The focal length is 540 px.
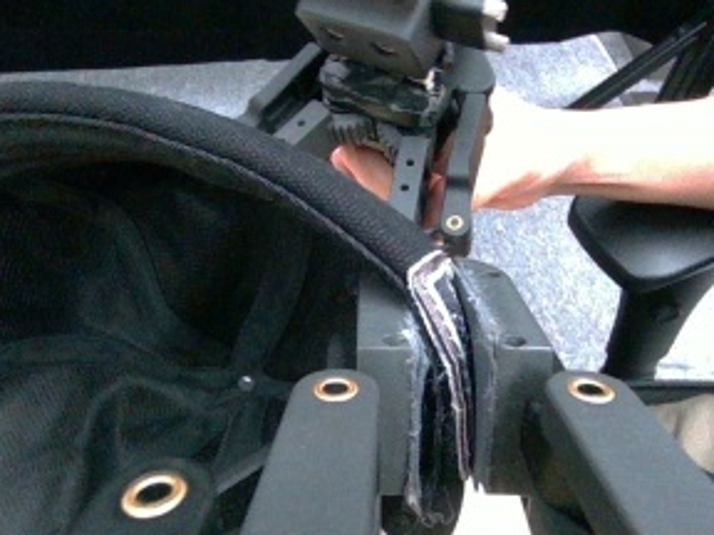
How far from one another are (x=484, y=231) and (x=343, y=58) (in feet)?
3.538

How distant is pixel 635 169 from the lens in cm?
30.6

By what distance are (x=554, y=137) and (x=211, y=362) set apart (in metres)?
0.208

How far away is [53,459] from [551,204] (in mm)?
1268

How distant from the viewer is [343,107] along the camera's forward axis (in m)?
0.209

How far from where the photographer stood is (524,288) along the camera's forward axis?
115.4 centimetres

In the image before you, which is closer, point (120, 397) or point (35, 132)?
point (35, 132)

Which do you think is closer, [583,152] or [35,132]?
[35,132]

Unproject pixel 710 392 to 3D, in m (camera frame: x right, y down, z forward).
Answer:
(0.299, 0.106, 0.437)

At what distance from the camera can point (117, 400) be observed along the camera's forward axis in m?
0.203

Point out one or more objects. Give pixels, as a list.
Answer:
- black cap (107,281)

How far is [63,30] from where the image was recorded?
105.7 centimetres

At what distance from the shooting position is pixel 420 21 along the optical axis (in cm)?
17.1

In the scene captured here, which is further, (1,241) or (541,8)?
(541,8)

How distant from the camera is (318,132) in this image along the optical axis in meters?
0.210

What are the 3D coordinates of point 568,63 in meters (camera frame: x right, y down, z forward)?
(0.661, -0.637, 1.643)

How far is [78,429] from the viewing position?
0.648 ft

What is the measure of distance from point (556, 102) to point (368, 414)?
1647 millimetres
